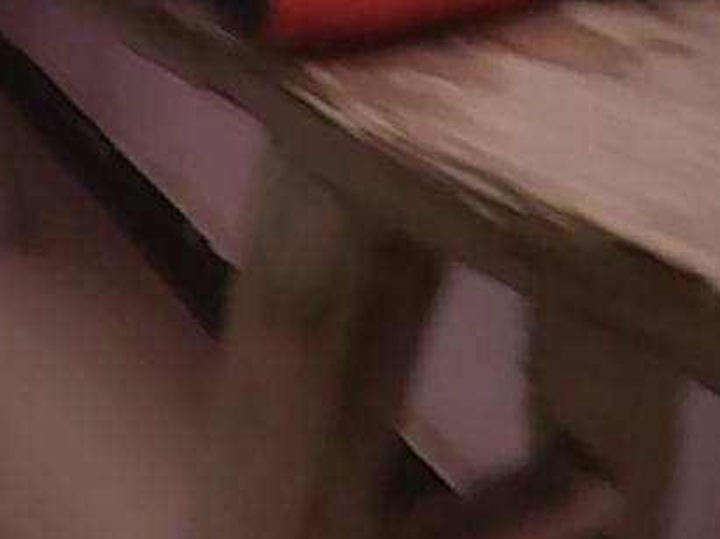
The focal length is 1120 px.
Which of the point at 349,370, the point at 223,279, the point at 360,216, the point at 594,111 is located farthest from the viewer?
the point at 223,279

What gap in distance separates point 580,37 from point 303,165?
0.062 meters

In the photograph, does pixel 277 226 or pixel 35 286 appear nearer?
pixel 277 226

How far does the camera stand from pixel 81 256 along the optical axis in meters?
1.059

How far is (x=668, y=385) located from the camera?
13.30 inches

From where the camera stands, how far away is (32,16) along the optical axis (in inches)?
39.99

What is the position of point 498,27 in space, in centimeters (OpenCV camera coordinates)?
(2.9, -5.0, 23.6)

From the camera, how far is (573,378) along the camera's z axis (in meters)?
0.352

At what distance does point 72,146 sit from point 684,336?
95.1cm

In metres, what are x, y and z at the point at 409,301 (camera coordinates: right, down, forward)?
(0.010, 0.007, 0.233)

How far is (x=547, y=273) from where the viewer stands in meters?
0.179

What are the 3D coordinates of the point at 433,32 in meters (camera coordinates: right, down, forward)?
(0.015, -0.048, 0.231)

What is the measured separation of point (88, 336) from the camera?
1.064 metres

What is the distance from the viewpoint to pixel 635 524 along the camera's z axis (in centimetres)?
37.6

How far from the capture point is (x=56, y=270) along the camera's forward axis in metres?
1.069

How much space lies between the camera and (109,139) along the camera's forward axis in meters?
1.027

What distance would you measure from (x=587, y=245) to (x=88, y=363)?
3.087ft

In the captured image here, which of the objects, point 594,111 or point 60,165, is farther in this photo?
point 60,165

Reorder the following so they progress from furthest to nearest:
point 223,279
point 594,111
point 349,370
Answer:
point 223,279
point 349,370
point 594,111

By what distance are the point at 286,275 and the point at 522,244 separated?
0.319ft

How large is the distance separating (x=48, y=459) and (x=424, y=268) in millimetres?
837

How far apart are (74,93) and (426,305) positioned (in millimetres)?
858

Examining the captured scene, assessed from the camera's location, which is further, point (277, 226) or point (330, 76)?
point (277, 226)
